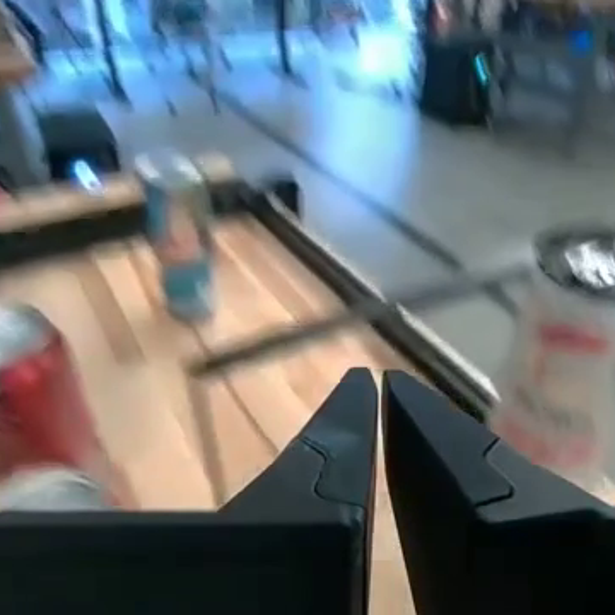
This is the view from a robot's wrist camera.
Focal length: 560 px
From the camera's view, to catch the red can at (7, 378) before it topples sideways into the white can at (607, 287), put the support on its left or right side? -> Right.
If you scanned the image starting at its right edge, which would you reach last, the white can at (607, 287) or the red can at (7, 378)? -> The red can.
